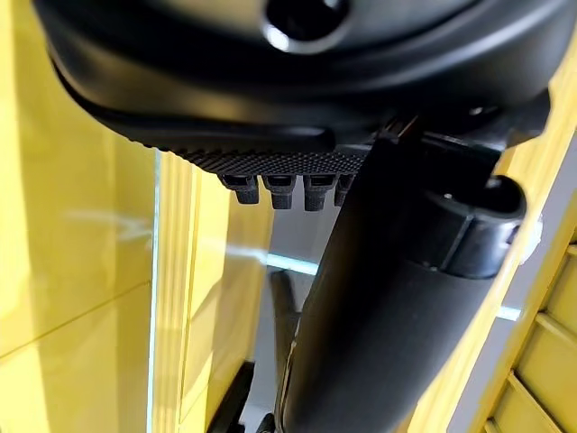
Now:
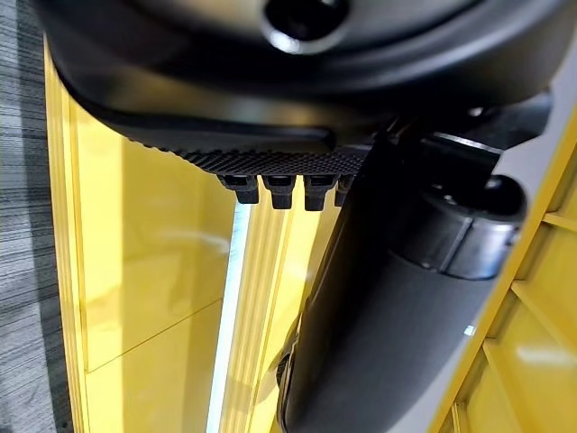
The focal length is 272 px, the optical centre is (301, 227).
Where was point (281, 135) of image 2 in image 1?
on the gripper
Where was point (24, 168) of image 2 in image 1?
out of view
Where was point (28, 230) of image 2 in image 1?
out of view
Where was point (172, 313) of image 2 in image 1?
[95, 296]
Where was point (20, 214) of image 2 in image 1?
out of view
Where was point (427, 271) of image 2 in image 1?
on the gripper
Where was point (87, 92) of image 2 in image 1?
on the gripper
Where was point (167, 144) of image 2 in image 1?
on the gripper
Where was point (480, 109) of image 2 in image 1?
on the gripper
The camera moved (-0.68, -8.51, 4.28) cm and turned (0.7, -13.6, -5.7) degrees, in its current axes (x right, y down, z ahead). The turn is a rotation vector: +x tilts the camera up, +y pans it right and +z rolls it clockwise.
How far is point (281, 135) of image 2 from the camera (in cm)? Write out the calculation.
In image 1: it moves with the camera, so can't triangulate
Depth by eye ≈ 6.2 cm
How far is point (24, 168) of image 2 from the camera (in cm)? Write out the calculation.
In image 1: out of view, so can't triangulate
Depth by eye ≈ 48.1 cm
